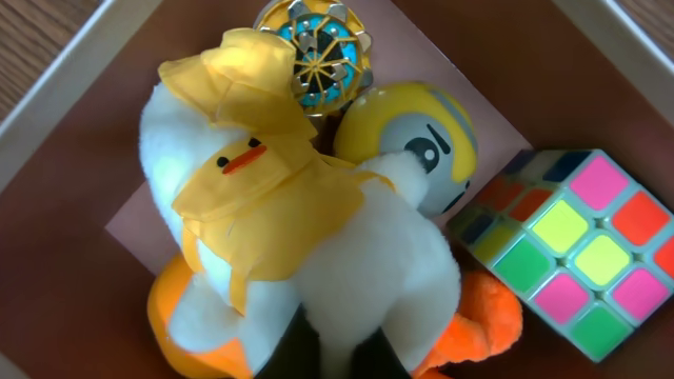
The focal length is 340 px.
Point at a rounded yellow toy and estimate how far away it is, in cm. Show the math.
Position in the image: (405, 116)
Endpoints: (355, 101), (469, 176)
Size in the image = √((469 - 355)² + (176 - 101)²) = 136 px
True size ≈ 5.3 cm
Distance from the camera = focal length · true size / size in the image = 340 · 5.3 / 136 = 13.2 cm
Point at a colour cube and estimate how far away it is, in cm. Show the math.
Position in the image: (567, 230)
Endpoints: (522, 299), (632, 178)
Size in the image = √((632 - 522)² + (299 - 178)²) = 164 px
True size ≈ 5.6 cm
Distance from the camera = focal length · true size / size in the image = 340 · 5.6 / 164 = 11.6 cm
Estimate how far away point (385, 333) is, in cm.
7.8
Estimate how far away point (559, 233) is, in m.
0.12
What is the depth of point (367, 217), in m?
0.09
